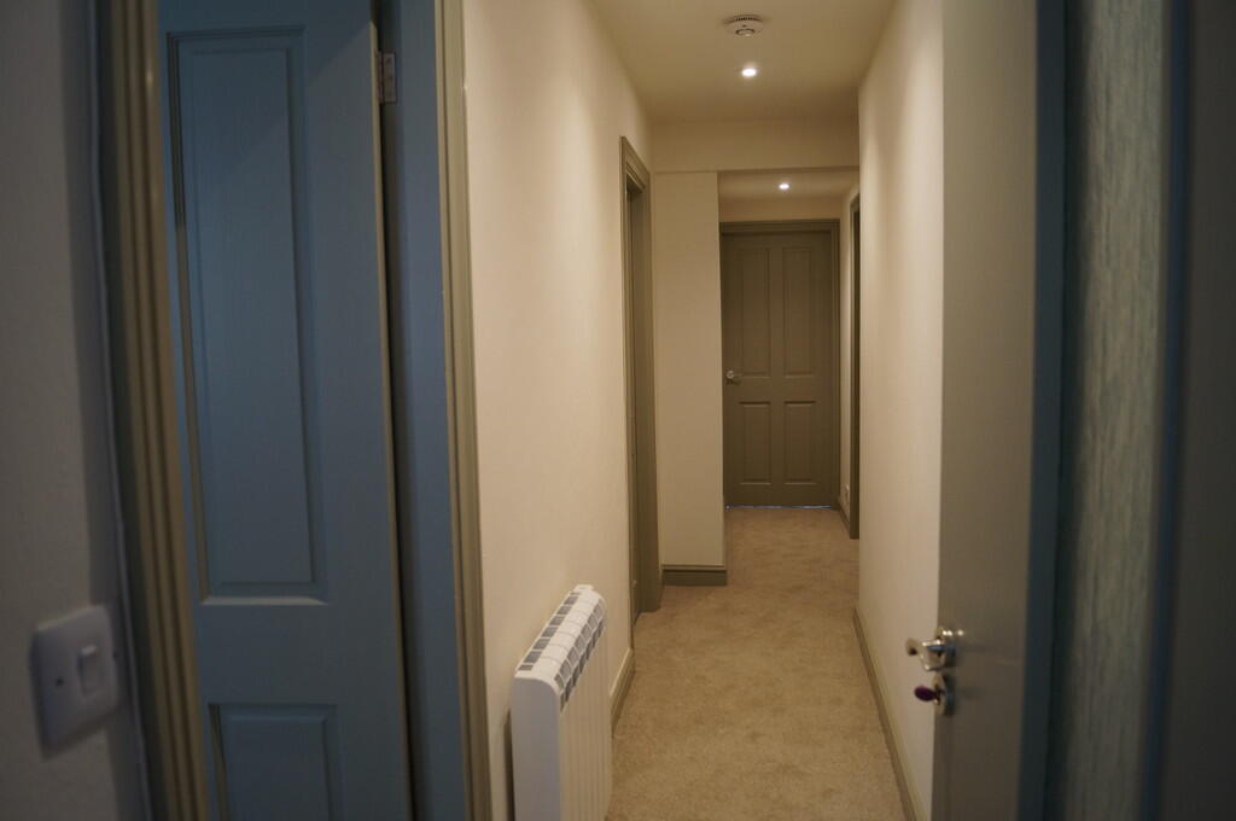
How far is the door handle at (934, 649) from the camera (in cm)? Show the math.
Edge pixels: (905, 649), (957, 649)
Actual span ~ 6.4 cm
Span in the image = 957 - 905 = 52 px
Focal length ~ 930 px
Depth = focal length * actual span / span in the image = 930 * 6.4 / 52 = 114.5 cm
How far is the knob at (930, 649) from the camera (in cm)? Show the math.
Edge pixels: (905, 648), (956, 648)
Actual span ~ 6.4 cm
Span in the image = 956 - 905 = 51 px
Depth = focal length * actual span / span in the image = 930 * 6.4 / 51 = 116.7 cm
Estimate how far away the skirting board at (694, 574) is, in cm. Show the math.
Edge pixels: (661, 576), (727, 576)
Actual span ~ 33.9 cm
Span in the image = 727 - 661 = 66 px
Depth = focal length * actual span / span in the image = 930 * 33.9 / 66 = 477.7 cm
